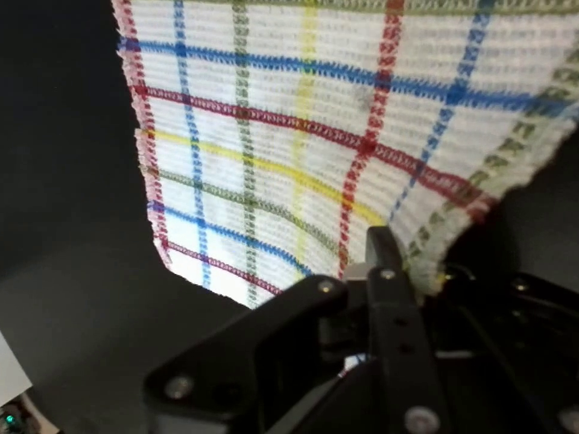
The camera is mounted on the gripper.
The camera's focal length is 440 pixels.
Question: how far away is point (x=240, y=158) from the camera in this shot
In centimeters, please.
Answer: 26.6 centimeters

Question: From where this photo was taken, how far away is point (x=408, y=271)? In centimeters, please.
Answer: 14.2 centimeters

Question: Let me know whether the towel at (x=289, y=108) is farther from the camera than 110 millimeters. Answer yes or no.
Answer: Yes

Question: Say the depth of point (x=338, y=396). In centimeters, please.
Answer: 8.5 centimeters

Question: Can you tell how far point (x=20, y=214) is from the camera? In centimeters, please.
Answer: 49.0 centimeters

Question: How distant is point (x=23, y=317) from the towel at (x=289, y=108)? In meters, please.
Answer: 0.563 meters

